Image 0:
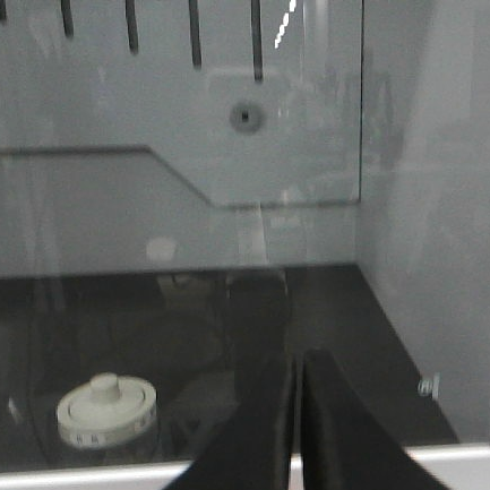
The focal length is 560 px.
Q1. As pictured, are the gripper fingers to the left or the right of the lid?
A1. right

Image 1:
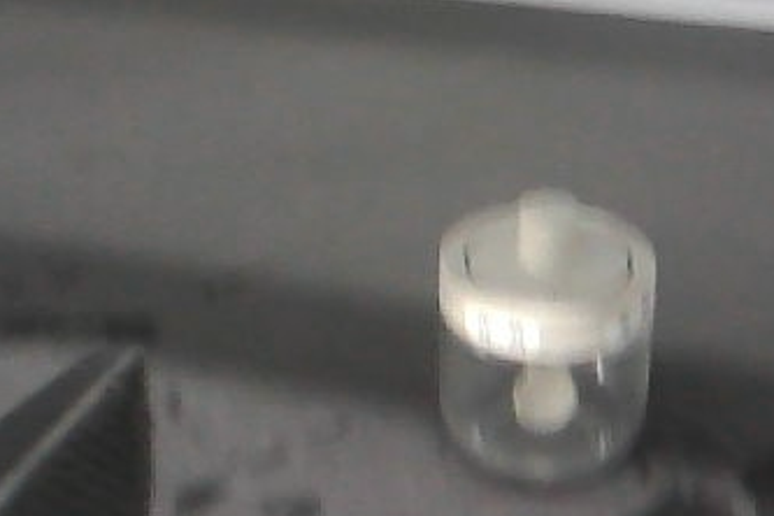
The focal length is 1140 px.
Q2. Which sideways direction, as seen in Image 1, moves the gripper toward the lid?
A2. right

